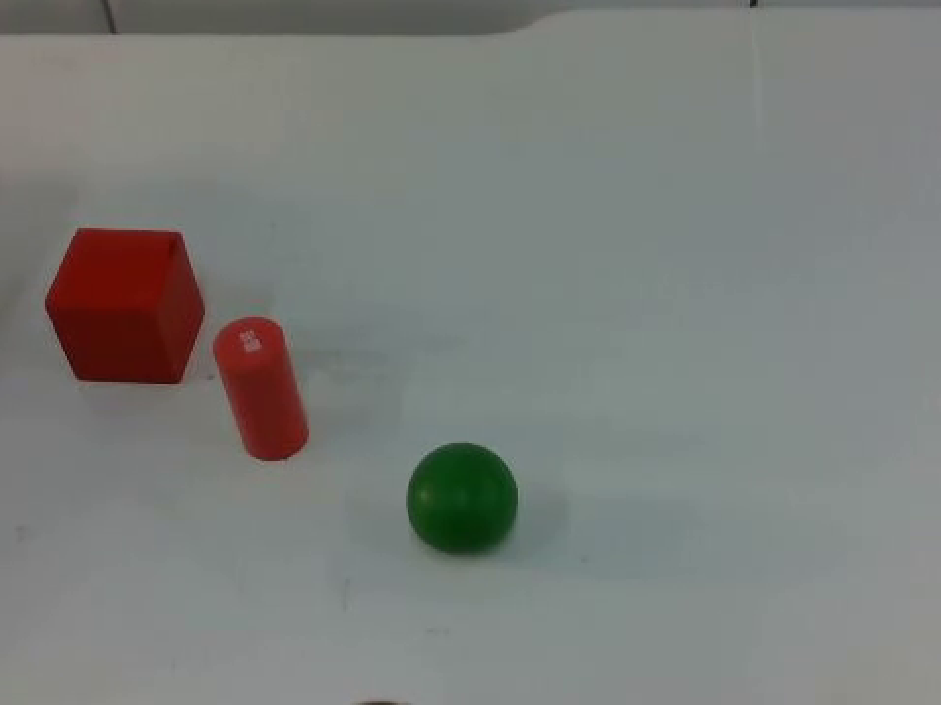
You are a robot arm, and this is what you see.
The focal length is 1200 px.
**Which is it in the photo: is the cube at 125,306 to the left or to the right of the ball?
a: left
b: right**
a

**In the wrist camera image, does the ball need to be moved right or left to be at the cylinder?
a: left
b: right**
a

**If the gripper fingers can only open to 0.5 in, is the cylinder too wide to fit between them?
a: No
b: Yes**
b

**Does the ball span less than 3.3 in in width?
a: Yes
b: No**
a

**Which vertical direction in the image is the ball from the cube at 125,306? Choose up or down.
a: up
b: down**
b

